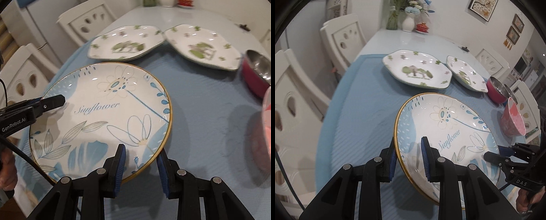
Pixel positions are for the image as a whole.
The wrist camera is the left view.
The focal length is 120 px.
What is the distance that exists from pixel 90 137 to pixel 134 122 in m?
0.062

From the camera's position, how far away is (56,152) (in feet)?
0.453

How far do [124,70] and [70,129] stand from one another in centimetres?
11.9

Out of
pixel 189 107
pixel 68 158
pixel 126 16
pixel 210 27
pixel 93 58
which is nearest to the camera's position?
pixel 68 158

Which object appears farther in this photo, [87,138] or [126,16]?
[126,16]

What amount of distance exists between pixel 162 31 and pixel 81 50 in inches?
10.13

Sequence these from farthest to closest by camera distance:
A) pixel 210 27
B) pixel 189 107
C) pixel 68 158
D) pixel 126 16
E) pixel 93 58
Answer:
pixel 126 16 > pixel 210 27 > pixel 93 58 > pixel 189 107 > pixel 68 158

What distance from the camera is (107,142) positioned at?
13.7cm

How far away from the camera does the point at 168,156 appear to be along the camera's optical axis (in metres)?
0.135

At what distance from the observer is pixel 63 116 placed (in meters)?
0.166

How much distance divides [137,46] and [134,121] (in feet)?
0.669

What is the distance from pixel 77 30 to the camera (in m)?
0.388

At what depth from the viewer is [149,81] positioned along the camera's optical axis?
0.516 ft

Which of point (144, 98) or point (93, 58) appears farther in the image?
point (93, 58)

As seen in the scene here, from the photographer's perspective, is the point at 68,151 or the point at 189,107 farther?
the point at 189,107

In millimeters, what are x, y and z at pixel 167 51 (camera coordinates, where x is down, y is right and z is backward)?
(-131, 69, -236)

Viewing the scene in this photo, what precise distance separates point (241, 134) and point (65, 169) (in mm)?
253

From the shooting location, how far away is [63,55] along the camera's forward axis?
743mm

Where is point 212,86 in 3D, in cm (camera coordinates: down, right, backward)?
(-4.2, 13.1, -17.2)

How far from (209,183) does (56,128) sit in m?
0.202

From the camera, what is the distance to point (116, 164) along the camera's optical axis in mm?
86

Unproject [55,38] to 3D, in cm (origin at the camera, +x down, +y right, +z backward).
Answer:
(-53.6, -58.7, -61.6)

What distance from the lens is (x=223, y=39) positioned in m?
0.207
